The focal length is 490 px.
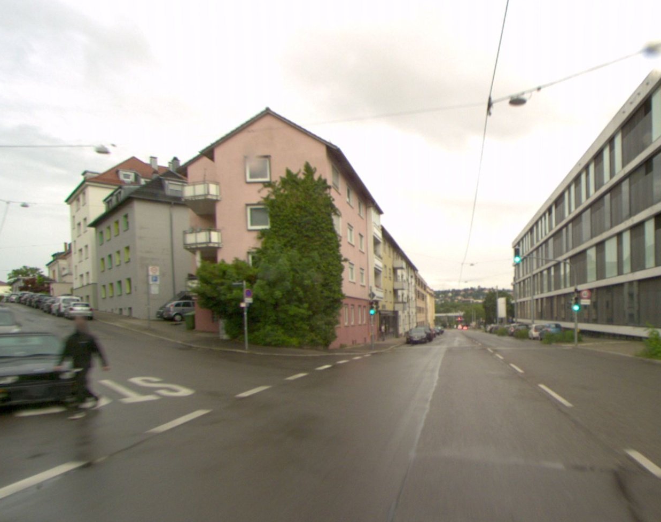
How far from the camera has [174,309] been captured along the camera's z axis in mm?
41266

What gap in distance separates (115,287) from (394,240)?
28.5 m

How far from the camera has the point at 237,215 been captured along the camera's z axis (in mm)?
31651

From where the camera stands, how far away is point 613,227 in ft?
105

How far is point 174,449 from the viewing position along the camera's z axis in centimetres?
728

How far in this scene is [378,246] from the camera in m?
47.9

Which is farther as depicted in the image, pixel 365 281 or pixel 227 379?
pixel 365 281

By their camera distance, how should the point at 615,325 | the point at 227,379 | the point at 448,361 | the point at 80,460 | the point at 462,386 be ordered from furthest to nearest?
the point at 615,325 → the point at 448,361 → the point at 227,379 → the point at 462,386 → the point at 80,460

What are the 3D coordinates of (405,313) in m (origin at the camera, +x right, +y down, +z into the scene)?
(11.12, 7.64, 70.00)

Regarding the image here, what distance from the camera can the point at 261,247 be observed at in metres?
31.2

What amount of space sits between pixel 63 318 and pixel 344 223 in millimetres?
25780

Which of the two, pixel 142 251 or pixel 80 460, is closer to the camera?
pixel 80 460

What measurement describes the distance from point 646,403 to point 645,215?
77.1 ft

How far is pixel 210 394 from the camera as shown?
39.0ft

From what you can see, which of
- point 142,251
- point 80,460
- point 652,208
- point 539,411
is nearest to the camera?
point 80,460

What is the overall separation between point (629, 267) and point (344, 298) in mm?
19284

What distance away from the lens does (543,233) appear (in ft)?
202

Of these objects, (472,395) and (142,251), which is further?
(142,251)

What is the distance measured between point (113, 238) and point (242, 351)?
33399 mm

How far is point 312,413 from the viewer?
889 cm

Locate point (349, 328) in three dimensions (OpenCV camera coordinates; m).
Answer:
(1.52, 4.73, 34.49)

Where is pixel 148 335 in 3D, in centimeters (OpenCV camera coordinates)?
(-1037, 467, 3247)

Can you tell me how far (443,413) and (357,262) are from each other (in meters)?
29.8
